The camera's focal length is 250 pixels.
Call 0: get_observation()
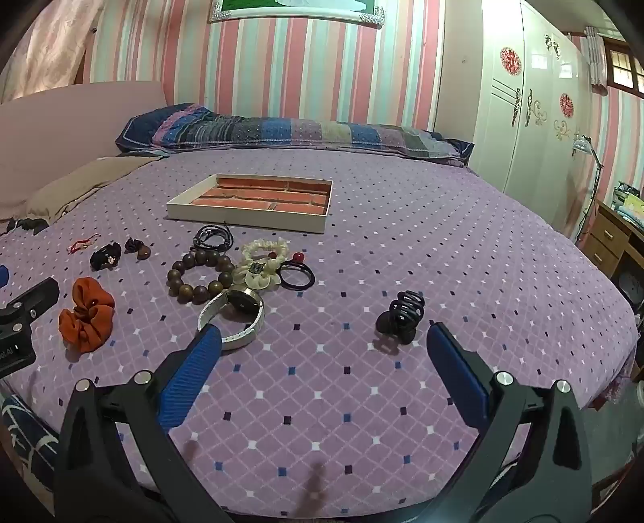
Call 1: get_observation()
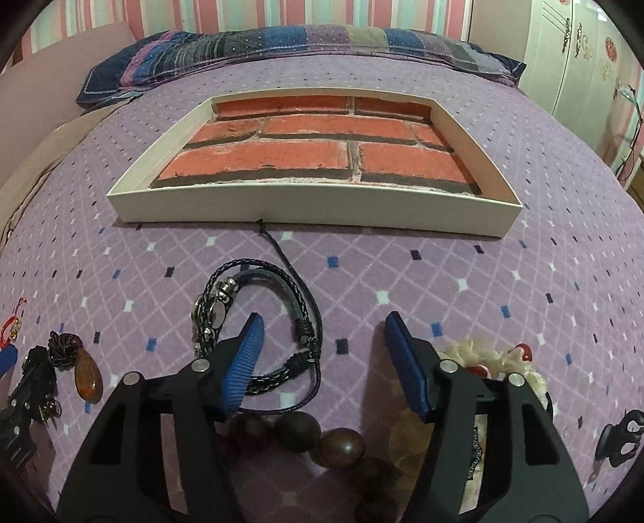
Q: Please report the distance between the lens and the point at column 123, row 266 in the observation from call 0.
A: The camera is separated from the point at column 123, row 266 in the observation from call 0 by 30.6 cm.
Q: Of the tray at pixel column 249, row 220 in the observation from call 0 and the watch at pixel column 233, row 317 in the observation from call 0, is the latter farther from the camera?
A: No
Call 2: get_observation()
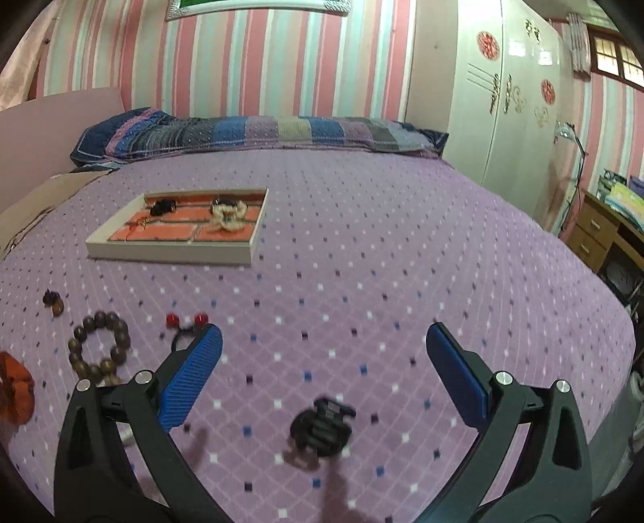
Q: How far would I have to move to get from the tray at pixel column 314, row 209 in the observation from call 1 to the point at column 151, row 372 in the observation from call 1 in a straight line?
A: The estimated distance from the point at column 151, row 372 in the observation from call 1 to the tray at pixel column 314, row 209 in the observation from call 1 is 14.1 cm.
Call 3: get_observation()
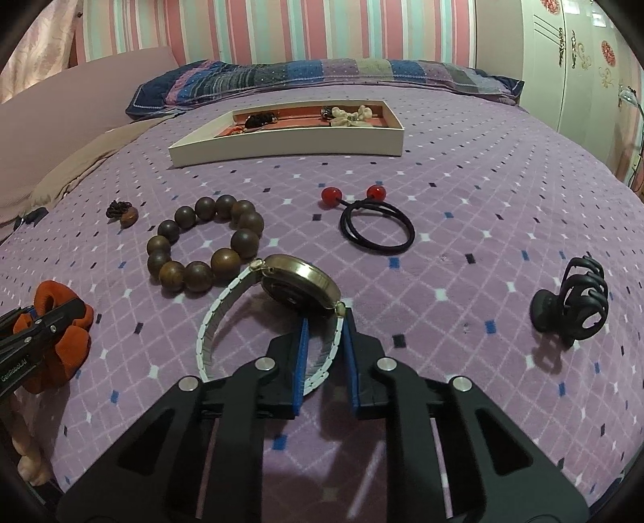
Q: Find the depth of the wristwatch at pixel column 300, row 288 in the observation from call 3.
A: The distance from the camera to the wristwatch at pixel column 300, row 288 in the observation from call 3 is 10.9 cm.
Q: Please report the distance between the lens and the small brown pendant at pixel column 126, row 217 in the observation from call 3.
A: Relative to the camera, the small brown pendant at pixel column 126, row 217 in the observation from call 3 sits at a depth of 20.7 cm.
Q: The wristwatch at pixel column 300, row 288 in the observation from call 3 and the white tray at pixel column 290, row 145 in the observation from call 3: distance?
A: Straight-line distance, the wristwatch at pixel column 300, row 288 in the observation from call 3 to the white tray at pixel column 290, row 145 in the observation from call 3: 23.3 cm.
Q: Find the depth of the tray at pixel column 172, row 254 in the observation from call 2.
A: The picture puts the tray at pixel column 172, row 254 in the observation from call 2 at a depth of 32.4 cm.
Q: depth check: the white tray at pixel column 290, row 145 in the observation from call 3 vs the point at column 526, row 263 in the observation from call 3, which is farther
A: Of the two, the white tray at pixel column 290, row 145 in the observation from call 3 and the point at column 526, row 263 in the observation from call 3, the farther is the white tray at pixel column 290, row 145 in the observation from call 3.
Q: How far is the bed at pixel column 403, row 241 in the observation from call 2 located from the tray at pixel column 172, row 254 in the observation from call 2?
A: The direct distance between the bed at pixel column 403, row 241 in the observation from call 2 and the tray at pixel column 172, row 254 in the observation from call 2 works out to 39.4 cm.
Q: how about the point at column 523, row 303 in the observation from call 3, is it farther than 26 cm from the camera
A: No
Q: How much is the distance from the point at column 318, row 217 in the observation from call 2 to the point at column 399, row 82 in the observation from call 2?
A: The real-world distance between the point at column 318, row 217 in the observation from call 2 and the point at column 399, row 82 in the observation from call 2 is approximately 176.2 cm.
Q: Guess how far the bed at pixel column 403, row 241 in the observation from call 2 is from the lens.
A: Measured from the camera, the bed at pixel column 403, row 241 in the observation from call 2 is 44.7 cm away.
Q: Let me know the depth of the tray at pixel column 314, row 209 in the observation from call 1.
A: The estimated depth of the tray at pixel column 314, row 209 in the observation from call 1 from the camera is 15.9 cm.
